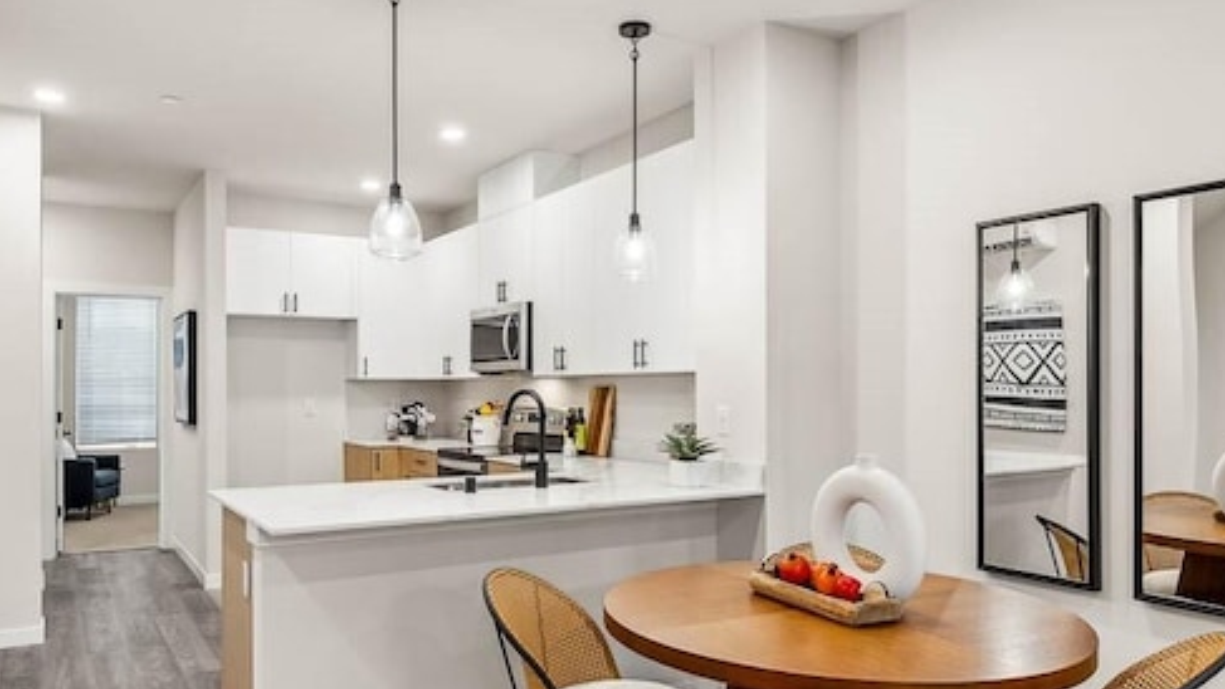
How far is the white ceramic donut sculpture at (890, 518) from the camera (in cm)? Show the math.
Opposite edges: (868, 457), (868, 586)
Physical size ≈ 29.3 cm
Size in the image = 586 − 457 = 129 px
Focal length ≈ 930 px
Depth = focal length × physical size / size in the image = 930 × 29.3 / 129 = 211.2 cm
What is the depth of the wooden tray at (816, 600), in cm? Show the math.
Opposite edges: (752, 589), (901, 600)
Physical size ≈ 33.7 cm
Size in the image = √((901 − 752)² + (600 − 589)²) = 149 px
Depth = focal length × physical size / size in the image = 930 × 33.7 / 149 = 210.3 cm
